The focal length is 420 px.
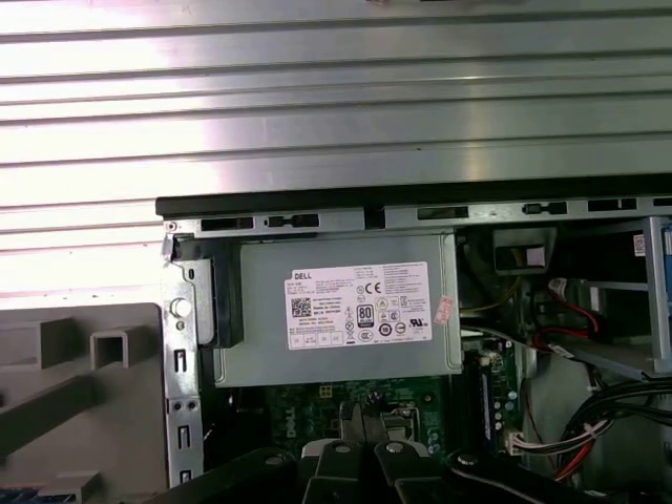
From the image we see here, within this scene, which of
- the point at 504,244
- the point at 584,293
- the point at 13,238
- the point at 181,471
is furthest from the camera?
the point at 13,238

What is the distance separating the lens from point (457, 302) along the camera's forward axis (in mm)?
224

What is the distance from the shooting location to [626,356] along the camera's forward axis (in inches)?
10.09

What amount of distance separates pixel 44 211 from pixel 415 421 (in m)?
0.39

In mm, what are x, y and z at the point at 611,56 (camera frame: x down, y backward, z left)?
(-192, -394, -264)

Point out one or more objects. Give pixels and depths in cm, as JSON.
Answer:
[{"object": "small pinkish sticker", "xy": [443, 309], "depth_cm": 22.4}, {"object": "grey holder tray", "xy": [62, 421], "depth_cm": 32.8}, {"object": "white label", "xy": [359, 309], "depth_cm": 22.3}]

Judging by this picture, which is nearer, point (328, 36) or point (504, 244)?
point (504, 244)

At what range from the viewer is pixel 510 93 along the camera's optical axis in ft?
1.28

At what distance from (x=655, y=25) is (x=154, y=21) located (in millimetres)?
476

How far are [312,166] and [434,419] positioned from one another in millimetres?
251

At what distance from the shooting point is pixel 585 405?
1.055ft

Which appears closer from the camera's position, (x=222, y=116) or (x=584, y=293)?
(x=584, y=293)

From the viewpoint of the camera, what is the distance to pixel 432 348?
0.734ft

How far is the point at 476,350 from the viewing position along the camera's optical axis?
0.36 metres

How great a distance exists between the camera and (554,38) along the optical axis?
1.289 feet

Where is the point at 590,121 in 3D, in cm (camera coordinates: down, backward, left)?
(-12.9, -39.1, -24.2)

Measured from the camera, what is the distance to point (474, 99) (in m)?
0.39

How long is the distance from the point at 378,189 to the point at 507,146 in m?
0.23
